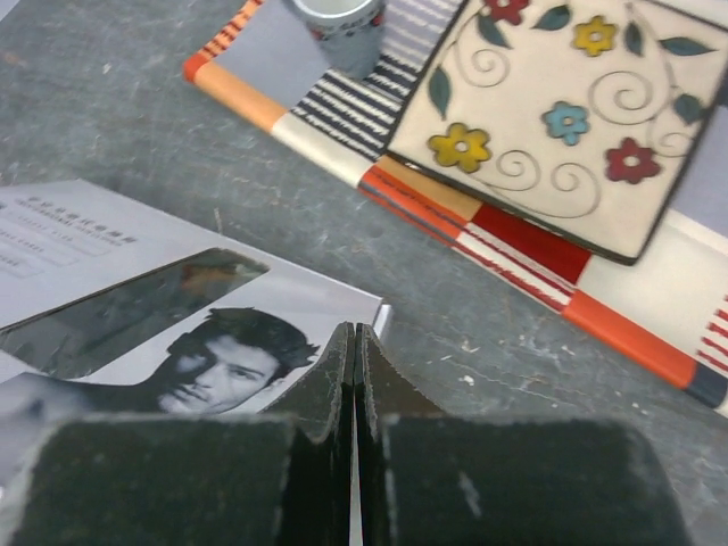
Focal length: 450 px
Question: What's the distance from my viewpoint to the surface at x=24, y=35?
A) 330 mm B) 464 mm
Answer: B

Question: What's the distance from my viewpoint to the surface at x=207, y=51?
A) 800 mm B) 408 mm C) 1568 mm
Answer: B

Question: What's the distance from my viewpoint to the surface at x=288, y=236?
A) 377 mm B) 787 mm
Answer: A

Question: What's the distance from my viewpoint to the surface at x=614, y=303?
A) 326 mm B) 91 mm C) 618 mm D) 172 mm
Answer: A

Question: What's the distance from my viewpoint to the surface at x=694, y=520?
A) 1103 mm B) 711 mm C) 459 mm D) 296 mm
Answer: D

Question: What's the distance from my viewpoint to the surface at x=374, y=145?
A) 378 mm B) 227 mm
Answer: A

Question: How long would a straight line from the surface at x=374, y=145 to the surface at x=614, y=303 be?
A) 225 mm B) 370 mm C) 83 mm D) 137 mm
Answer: A

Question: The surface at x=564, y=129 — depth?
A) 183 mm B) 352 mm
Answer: B

